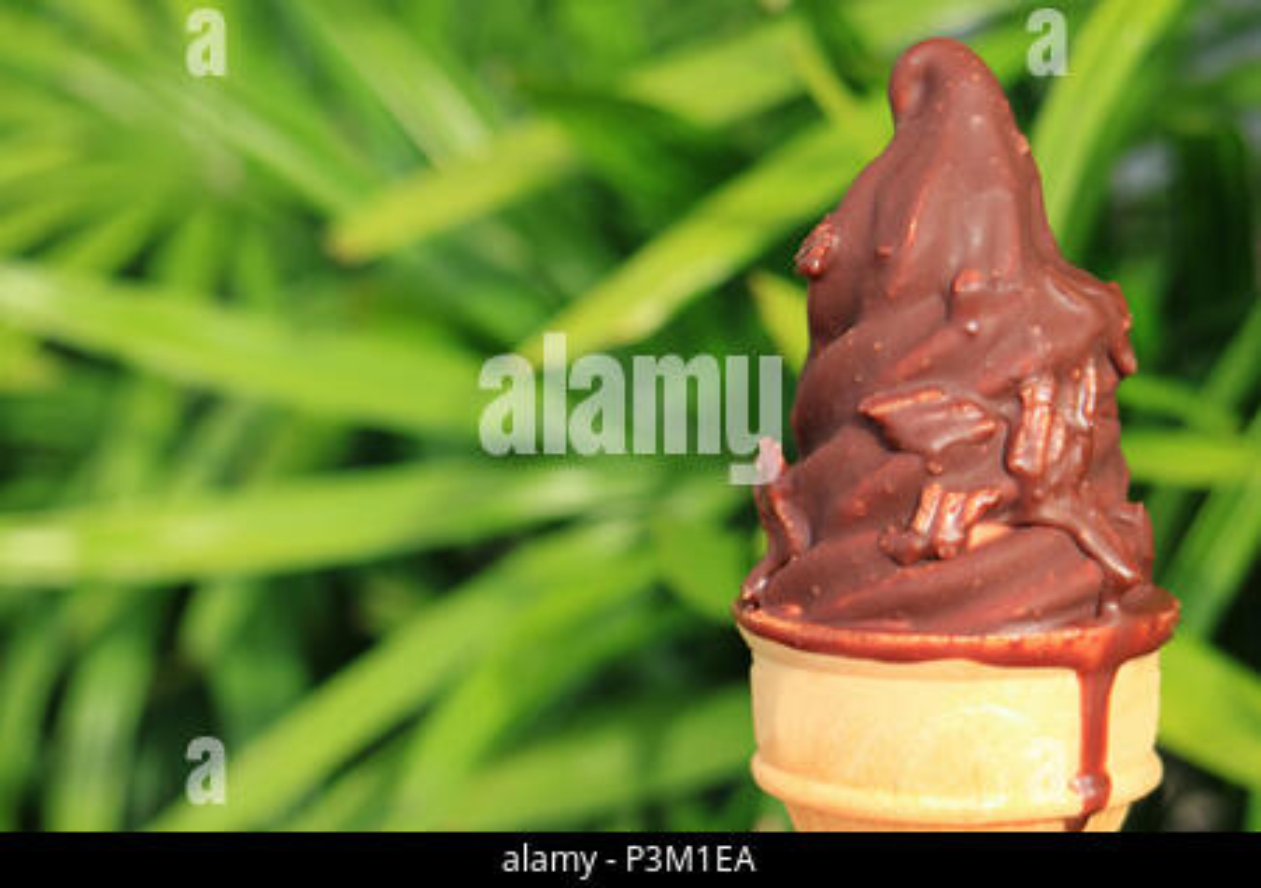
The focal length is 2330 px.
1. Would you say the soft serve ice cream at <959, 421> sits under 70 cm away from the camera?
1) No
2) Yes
2
